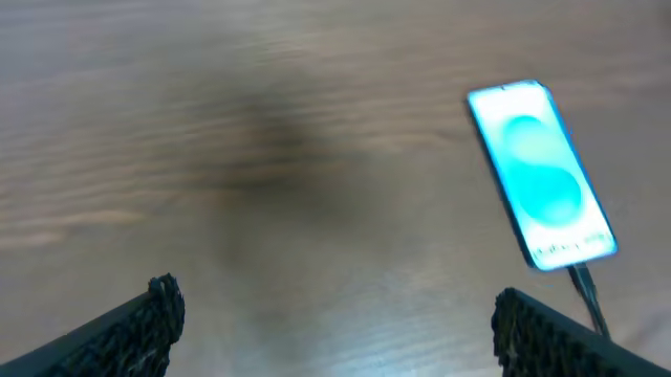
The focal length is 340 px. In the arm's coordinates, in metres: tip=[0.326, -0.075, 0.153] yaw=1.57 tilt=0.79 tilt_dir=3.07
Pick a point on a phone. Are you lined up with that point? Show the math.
Phone: at (553, 205)
Going straight down, the gripper lands at: (319, 307)
Offset right in the image: about 0.188 m
Offset up in the image: about 0.079 m
Image right, in the arm's axes = (cos(yaw), sin(yaw)) = (cos(1.57), sin(1.57)) = (0.001, 1.000)
Image up, in the arm's axes = (-sin(yaw), cos(yaw)) = (-1.000, 0.001)
Move = offset right * image right + offset up * image up = 0.188 * (0.001, 1.000) + 0.079 * (-1.000, 0.001) = (-0.079, 0.188) m
Goal = tip + move = (0.326, -0.075) + (-0.079, 0.188) = (0.247, 0.113) m
Distance to move = sqrt((-0.079)^2 + 0.188^2) = 0.204 m
Lined up (within 0.02 m)? 0.204 >= 0.02, so no
